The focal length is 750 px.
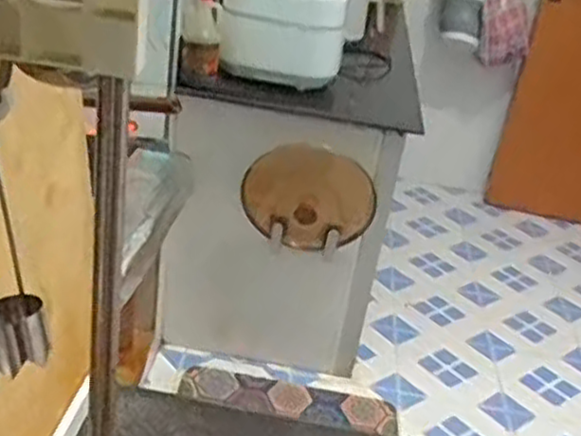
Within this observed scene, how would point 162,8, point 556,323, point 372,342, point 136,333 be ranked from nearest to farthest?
point 162,8, point 136,333, point 372,342, point 556,323

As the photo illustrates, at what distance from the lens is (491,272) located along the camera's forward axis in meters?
2.849

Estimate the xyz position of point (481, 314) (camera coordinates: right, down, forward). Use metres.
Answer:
(0.649, 0.326, 2.548)

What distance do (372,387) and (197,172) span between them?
0.826 metres

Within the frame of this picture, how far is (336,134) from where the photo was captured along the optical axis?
68.49 inches

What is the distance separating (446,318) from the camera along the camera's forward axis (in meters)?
2.482

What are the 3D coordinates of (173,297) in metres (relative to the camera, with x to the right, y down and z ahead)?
(-0.318, 0.216, 2.038)

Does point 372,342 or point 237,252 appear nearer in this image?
point 237,252

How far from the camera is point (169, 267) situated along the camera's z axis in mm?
1996

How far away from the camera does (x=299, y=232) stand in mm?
1928

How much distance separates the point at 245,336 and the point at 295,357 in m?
0.155

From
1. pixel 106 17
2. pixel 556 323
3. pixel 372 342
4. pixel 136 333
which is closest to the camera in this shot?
pixel 106 17

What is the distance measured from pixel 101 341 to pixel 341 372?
5.845 ft

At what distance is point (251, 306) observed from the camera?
2070 millimetres

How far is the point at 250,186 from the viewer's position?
1.879 metres

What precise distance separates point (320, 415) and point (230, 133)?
0.788 meters

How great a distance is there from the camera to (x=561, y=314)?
2.567m

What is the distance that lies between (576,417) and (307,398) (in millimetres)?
771

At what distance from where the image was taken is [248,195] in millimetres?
1894

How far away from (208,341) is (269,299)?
221mm

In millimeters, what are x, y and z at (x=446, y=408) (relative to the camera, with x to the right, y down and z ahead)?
(421, 515, 2024)

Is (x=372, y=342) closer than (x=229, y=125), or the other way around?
(x=229, y=125)
